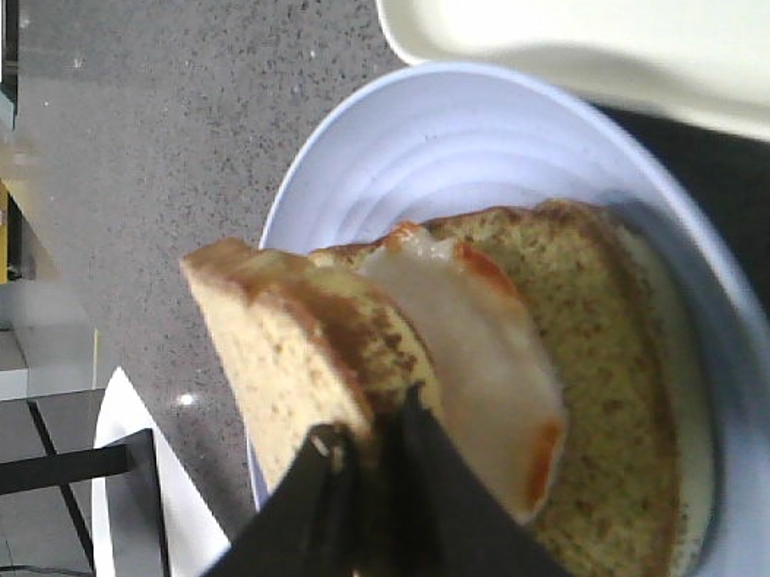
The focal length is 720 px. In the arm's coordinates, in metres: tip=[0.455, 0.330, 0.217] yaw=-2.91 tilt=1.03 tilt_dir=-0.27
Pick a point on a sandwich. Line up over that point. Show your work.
Sandwich: pixel (536, 325)
Spot straight below the gripper: (648, 433)
Offset right in the picture ≈ -0.024 m
Offset up in the picture ≈ 0.023 m
Picture right, in the arm's axes = (cos(yaw), sin(yaw)) = (cos(-2.91), sin(-2.91)) = (-0.973, -0.230)
Picture up, in the arm's axes = (-sin(yaw), cos(yaw)) = (0.230, -0.973)
Move = offset right × picture right + offset up × picture up = -0.024 × (-0.973, -0.230) + 0.023 × (0.230, -0.973) = (0.029, -0.017) m
Target = tip + move = (0.455, 0.330) + (0.029, -0.017) = (0.484, 0.313) m
Length of the move = √(0.029² + (-0.017)²) = 0.034 m
Lined up to begin with (within 0.02 m)? 0.034 ≥ 0.02, so no
